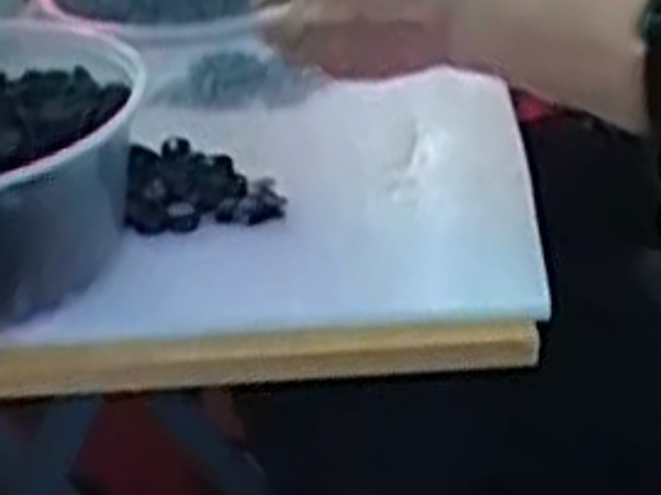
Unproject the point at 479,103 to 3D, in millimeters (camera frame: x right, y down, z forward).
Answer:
(85, -82, 907)

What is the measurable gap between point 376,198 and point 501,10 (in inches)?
5.13

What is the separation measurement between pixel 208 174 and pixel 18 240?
0.491ft

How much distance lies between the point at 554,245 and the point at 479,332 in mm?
64

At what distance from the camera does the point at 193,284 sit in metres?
0.807

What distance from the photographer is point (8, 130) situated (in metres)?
0.753

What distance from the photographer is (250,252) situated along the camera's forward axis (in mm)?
818

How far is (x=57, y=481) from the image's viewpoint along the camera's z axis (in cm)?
95.8

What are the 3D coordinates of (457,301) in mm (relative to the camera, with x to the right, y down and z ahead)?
(63, 27, 780)

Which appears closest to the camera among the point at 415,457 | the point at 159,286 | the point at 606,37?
the point at 606,37

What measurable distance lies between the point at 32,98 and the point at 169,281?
0.378ft

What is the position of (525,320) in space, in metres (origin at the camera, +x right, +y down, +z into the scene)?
(0.091, 0.034, 0.735)

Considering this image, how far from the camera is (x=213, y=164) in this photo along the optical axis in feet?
2.827

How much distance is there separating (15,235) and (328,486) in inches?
12.09

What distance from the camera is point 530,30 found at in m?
0.766

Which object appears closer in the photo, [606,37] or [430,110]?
[606,37]

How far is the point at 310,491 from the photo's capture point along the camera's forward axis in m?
0.954

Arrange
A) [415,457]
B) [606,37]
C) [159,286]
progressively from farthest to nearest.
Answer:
[415,457] > [159,286] > [606,37]

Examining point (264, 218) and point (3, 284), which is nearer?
point (3, 284)

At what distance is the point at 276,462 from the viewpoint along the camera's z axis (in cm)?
95.0

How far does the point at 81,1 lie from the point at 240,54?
0.188 m

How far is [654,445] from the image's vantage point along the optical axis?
81.8 centimetres

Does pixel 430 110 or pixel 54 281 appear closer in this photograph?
pixel 54 281
